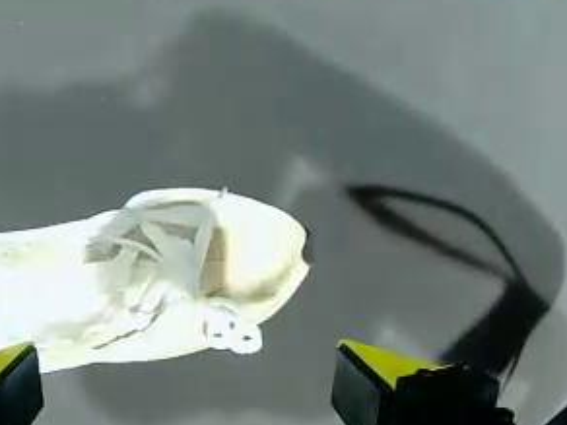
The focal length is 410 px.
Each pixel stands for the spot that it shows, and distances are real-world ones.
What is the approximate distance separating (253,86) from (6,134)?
0.187 metres

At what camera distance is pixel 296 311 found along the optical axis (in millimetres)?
315

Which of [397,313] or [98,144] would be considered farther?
[397,313]

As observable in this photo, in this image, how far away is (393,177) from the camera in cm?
34.4

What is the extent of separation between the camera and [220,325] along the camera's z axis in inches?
8.64

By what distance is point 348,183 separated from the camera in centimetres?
32.9

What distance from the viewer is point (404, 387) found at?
0.284 ft

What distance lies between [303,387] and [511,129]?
34.1 centimetres

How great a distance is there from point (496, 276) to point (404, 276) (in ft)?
0.425

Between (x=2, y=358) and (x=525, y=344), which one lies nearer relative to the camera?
(x=2, y=358)

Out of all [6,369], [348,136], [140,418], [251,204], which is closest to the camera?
[6,369]

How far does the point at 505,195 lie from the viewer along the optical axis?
398mm

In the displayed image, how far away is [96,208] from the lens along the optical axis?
26.4 centimetres

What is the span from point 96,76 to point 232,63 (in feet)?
0.334

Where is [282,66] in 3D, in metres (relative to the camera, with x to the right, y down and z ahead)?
(0.002, -0.113, 0.309)

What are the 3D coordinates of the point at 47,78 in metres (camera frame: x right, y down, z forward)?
(-0.165, -0.098, 0.249)

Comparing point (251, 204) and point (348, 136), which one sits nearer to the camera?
point (251, 204)

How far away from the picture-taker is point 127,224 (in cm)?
22.2

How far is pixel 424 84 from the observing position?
1.173ft

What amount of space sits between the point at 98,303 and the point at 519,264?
42.2 centimetres

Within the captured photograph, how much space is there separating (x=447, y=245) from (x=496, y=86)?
0.607ft

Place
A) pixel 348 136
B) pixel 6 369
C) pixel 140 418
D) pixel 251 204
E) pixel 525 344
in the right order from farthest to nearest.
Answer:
1. pixel 525 344
2. pixel 348 136
3. pixel 140 418
4. pixel 251 204
5. pixel 6 369

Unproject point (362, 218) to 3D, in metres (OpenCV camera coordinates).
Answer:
(0.065, 0.005, 0.333)
